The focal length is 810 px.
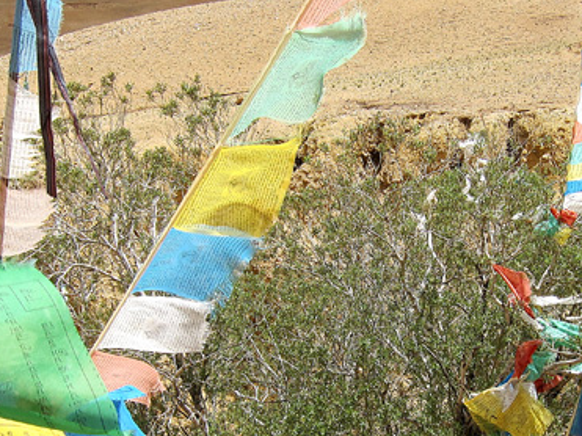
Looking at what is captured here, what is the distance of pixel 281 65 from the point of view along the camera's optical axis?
3.60 metres

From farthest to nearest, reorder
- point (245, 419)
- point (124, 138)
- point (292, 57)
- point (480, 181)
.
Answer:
point (124, 138) > point (480, 181) > point (245, 419) > point (292, 57)

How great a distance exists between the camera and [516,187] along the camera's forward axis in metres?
5.99

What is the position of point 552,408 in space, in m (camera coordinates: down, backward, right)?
(1.34, -5.42, 1.84)

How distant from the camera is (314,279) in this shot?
21.6 feet

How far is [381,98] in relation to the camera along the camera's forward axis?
19.1 metres

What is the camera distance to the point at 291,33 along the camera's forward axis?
3.65 meters

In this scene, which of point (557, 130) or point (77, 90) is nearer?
point (77, 90)

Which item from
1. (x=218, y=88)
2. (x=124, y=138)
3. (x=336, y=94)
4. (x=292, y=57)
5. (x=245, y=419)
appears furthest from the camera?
(x=218, y=88)

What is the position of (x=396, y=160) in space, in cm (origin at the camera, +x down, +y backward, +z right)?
(-82, -1171, 153)

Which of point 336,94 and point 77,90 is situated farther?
point 336,94

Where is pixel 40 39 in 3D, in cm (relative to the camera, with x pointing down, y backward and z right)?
(-73, -364, -103)

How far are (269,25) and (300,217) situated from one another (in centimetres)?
2950

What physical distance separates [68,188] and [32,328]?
4767 mm

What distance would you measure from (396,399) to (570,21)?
2739 centimetres

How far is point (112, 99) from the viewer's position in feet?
74.1

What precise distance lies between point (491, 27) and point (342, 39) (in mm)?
29095

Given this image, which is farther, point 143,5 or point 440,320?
point 143,5

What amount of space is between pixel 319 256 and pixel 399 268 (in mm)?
866

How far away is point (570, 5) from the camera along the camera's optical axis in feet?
107

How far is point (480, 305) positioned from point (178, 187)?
361 cm

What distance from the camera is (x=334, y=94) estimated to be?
68.1ft

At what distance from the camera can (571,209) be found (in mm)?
5330
